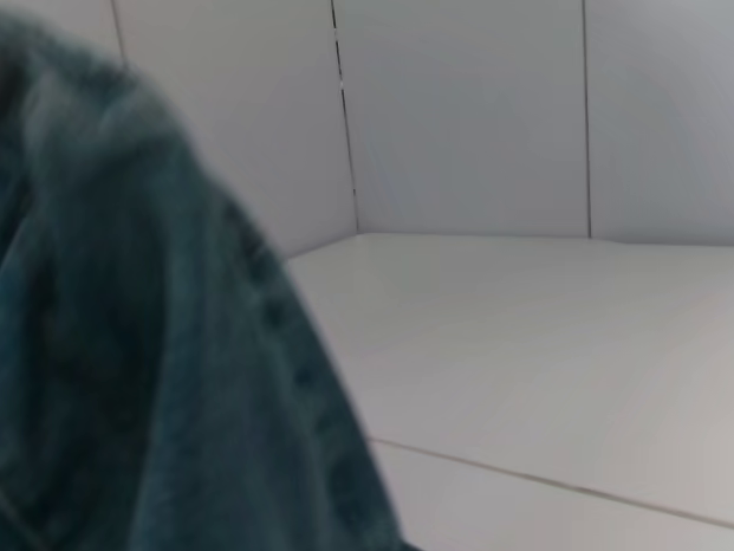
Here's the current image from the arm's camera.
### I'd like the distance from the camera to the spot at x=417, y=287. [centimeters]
approximately 86.4 centimeters

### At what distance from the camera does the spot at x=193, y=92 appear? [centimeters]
approximately 86.7 centimeters

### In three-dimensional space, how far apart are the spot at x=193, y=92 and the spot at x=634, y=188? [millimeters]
approximately 556 millimeters

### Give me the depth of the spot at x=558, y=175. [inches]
approximately 37.7 inches

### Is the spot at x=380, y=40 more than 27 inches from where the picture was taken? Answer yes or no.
yes

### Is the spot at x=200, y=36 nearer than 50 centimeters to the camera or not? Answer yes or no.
no

